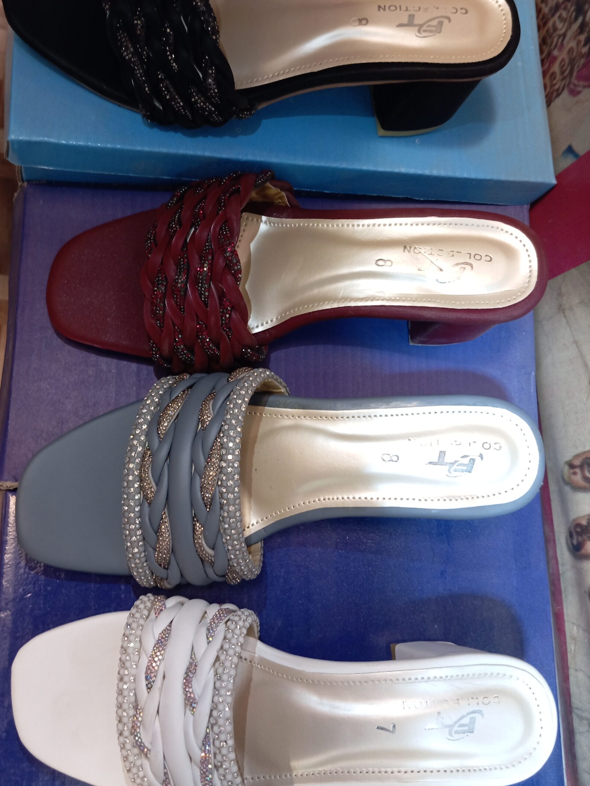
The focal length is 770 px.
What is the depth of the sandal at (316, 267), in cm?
39.1
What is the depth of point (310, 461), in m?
0.33
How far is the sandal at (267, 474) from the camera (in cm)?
37.0
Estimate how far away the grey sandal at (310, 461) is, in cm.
37.0
